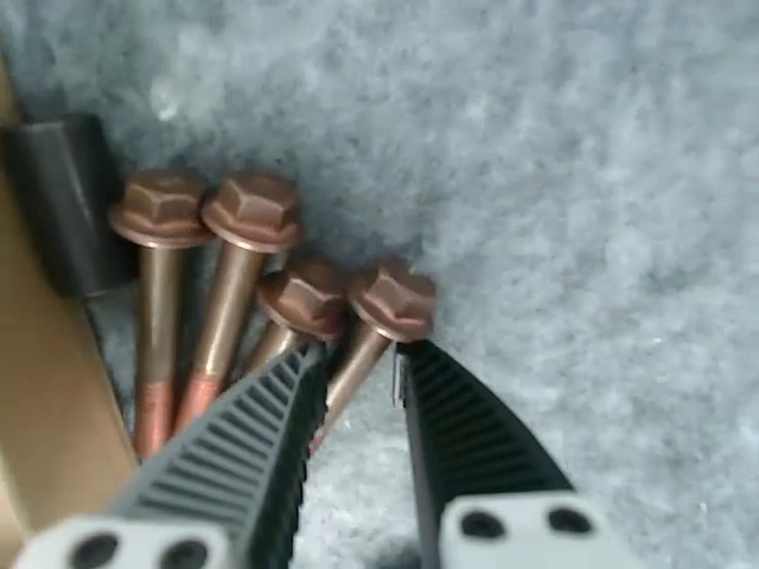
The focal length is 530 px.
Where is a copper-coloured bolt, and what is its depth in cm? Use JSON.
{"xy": [301, 296], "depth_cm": 11.3}
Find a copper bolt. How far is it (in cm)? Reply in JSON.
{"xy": [157, 212], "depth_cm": 10.7}
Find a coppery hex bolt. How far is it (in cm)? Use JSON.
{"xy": [391, 299], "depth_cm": 11.2}
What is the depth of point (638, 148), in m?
0.104
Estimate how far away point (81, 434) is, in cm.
12.3
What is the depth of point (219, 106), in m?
0.108
